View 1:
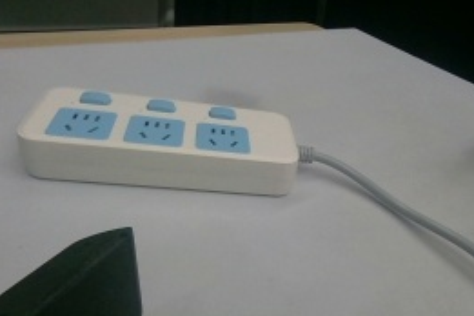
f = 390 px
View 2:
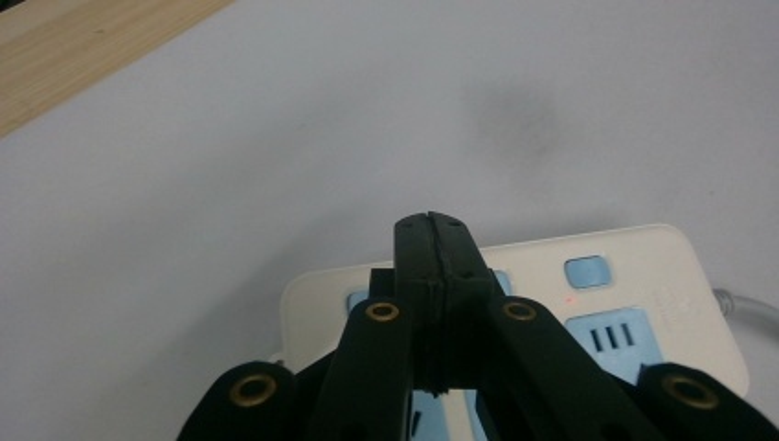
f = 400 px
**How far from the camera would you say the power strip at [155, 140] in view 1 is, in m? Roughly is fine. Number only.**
0.24

